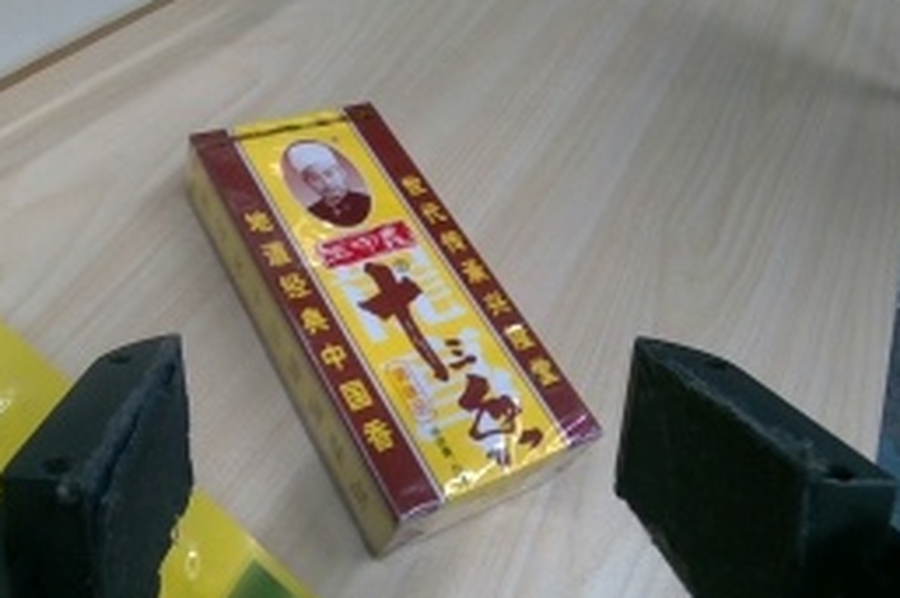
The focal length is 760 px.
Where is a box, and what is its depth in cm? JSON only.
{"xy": [446, 414], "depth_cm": 17.4}
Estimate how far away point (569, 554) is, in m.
0.189
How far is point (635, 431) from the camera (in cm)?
9.9
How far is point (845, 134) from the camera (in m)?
0.322
